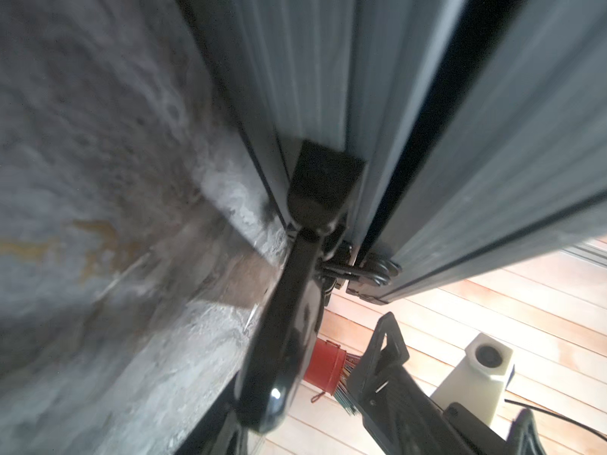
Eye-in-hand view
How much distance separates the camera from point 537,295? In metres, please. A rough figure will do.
~0.73 m
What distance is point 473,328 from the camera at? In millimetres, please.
~710 mm
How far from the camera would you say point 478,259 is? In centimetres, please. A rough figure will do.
~7 cm
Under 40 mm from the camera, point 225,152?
no
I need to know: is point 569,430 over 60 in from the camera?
no
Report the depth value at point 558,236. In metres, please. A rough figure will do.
~0.05 m
